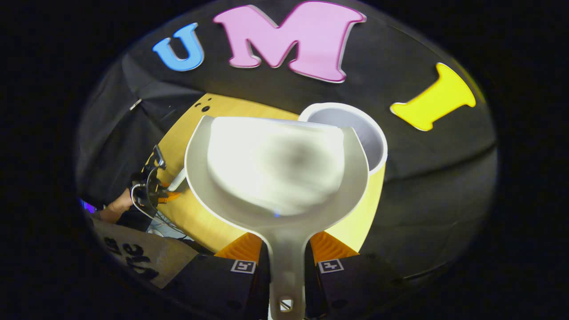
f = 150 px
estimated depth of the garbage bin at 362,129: 38.0 centimeters.
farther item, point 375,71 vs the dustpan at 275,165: Point 375,71.
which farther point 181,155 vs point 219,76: Point 181,155.
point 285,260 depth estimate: 8.3 centimeters.
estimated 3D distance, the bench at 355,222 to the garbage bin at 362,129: 39.6 centimeters.
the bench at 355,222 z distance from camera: 46.7 centimeters.
